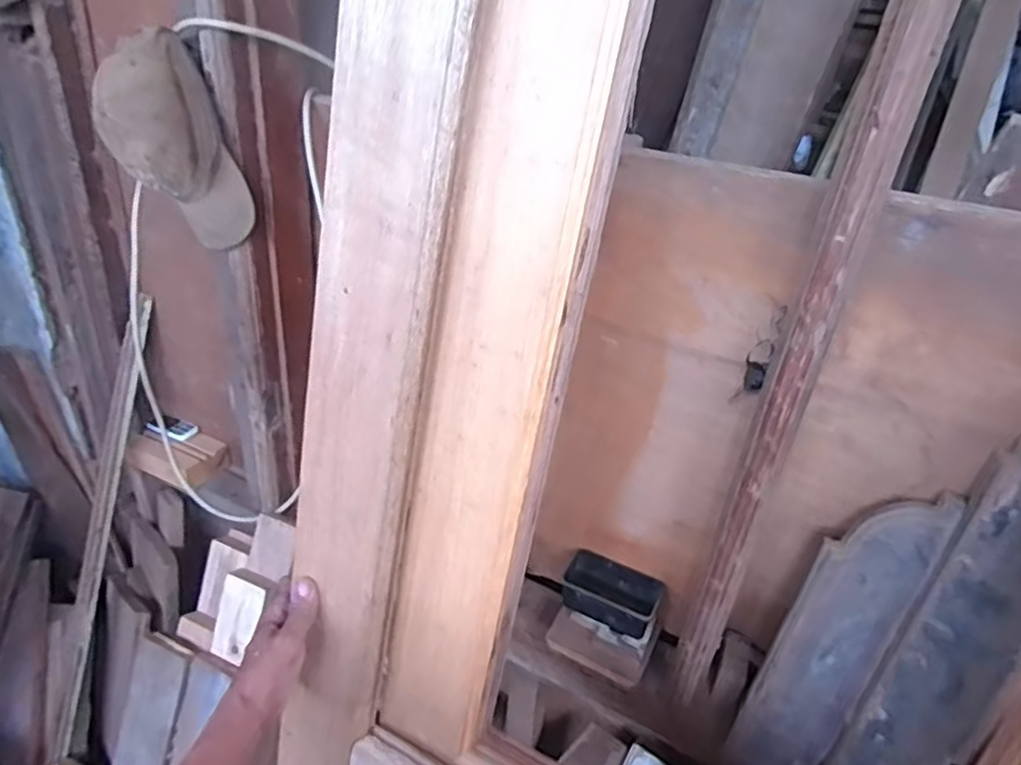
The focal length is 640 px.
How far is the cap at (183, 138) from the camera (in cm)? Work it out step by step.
Opposite edges: (120, 40), (224, 251)
Actual size: about 30.2 cm
Size in pixels = sqrt((224 - 120)^2 + (251 - 40)^2) = 235 px
Depth = focal length * actual size / size in pixels = 640 * 30.2 / 235 = 82.2 cm
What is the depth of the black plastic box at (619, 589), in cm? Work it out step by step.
Opposite edges: (563, 574), (656, 615)
Actual size: about 15.6 cm
Size in pixels = sqrt((656 - 563)^2 + (615 - 574)^2) = 102 px
Depth = focal length * actual size / size in pixels = 640 * 15.6 / 102 = 97.9 cm
